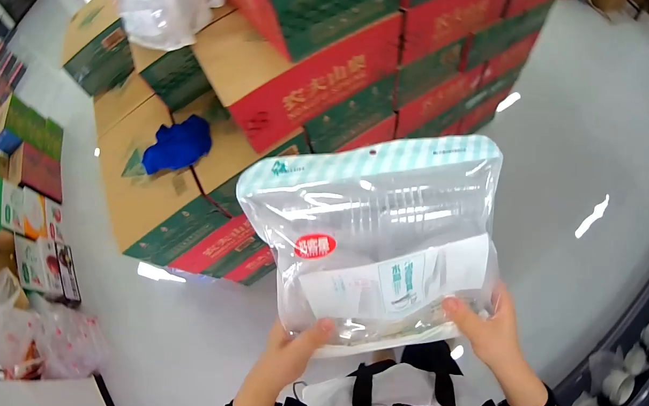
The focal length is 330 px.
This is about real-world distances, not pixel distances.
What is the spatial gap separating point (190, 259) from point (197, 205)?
23.0cm

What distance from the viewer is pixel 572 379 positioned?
98.9cm

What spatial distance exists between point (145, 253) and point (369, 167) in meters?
0.660

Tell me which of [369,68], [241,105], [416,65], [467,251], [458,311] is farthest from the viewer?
[416,65]

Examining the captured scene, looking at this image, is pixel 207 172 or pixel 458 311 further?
pixel 207 172

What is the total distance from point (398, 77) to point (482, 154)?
514mm

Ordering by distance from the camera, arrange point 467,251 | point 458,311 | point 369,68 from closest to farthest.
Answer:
point 467,251, point 458,311, point 369,68

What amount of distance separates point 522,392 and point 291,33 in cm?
61.0

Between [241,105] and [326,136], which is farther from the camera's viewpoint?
[326,136]

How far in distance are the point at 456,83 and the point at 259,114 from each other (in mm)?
680

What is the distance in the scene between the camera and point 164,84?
2.231 ft

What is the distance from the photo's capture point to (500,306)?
1.033 feet

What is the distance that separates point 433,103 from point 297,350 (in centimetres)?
88.9

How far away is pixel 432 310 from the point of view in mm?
326

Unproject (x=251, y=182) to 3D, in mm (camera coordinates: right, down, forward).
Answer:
(-74, -21, 330)

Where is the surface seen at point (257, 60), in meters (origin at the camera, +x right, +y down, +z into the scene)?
(-0.130, -0.263, 0.566)

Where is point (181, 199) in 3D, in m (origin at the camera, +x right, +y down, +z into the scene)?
(-0.326, -0.006, 0.702)

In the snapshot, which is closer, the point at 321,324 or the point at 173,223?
the point at 321,324

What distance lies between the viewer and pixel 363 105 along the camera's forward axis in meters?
0.798

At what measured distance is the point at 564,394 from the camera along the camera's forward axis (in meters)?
0.966

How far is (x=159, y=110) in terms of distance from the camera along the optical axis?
0.770 m

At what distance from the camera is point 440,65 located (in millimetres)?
818

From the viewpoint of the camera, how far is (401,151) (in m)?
0.333
